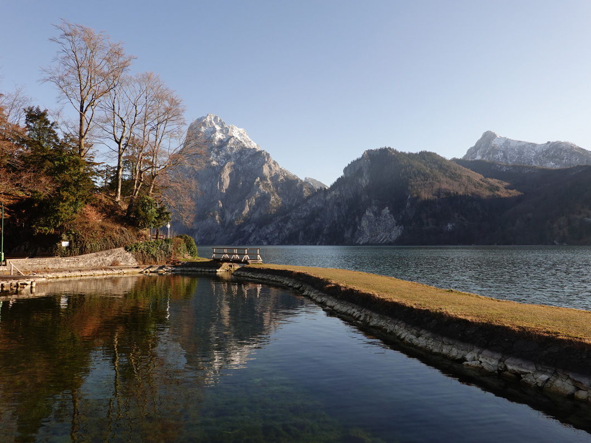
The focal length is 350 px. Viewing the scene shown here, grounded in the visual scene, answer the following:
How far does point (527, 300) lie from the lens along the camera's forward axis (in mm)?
29728

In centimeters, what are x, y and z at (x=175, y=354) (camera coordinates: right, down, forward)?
(-514, 571, 1477)

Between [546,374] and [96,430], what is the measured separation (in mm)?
14069

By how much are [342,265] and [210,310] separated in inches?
1953

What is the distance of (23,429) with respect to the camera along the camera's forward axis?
8190 millimetres

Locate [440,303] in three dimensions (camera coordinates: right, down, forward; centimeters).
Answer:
(829, 469, 2044)

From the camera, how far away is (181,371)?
12742 millimetres

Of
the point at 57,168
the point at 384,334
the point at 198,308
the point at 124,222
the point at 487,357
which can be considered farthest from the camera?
the point at 124,222

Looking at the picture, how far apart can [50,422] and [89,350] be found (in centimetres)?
675

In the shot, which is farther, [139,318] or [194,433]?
[139,318]

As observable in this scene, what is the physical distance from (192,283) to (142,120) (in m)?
29.1

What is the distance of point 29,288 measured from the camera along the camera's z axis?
104 feet

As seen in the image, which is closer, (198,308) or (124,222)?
(198,308)

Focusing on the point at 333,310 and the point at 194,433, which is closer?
the point at 194,433

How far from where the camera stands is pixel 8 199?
4124 cm

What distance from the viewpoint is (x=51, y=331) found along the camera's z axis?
17455 mm

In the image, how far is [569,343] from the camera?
12.6 metres

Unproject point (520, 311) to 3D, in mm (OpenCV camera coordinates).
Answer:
(11269, 4530, 18081)

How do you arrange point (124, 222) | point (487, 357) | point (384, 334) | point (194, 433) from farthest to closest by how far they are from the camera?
point (124, 222)
point (384, 334)
point (487, 357)
point (194, 433)

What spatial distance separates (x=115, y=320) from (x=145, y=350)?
22.7ft

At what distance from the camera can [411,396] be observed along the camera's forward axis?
1152 centimetres

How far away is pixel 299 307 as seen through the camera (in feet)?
92.0

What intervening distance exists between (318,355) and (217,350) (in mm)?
4549
